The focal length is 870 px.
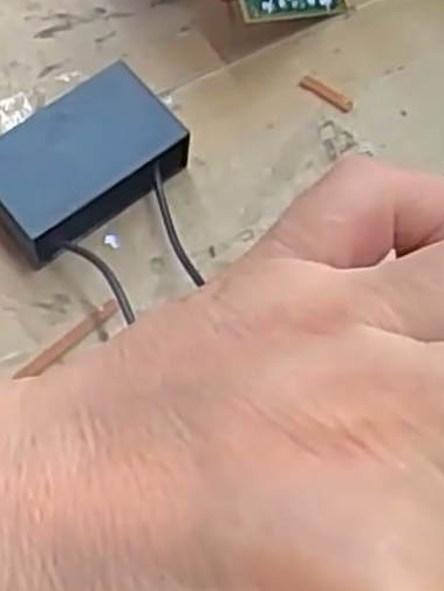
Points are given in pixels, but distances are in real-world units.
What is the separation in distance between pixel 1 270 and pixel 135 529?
108mm

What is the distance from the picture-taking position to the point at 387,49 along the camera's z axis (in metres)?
0.245

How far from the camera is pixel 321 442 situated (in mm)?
118

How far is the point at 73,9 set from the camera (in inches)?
9.61

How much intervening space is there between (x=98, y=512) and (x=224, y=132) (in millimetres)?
132

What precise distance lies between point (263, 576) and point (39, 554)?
0.106 feet

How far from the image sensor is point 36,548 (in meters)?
0.125

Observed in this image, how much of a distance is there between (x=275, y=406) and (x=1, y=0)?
172mm

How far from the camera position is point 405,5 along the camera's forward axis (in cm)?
25.3

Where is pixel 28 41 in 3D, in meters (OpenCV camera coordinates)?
(-0.055, -0.072, 0.239)

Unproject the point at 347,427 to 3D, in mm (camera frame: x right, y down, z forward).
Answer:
(16, 17, 119)

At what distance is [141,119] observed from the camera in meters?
0.210

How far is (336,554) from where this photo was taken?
0.360 feet

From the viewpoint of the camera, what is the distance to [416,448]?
0.116 meters

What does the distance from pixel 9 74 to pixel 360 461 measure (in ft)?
0.536

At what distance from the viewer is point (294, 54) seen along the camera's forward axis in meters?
0.244

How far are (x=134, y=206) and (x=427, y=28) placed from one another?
10.2cm

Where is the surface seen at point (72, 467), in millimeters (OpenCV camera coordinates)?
(-22, 25, 132)
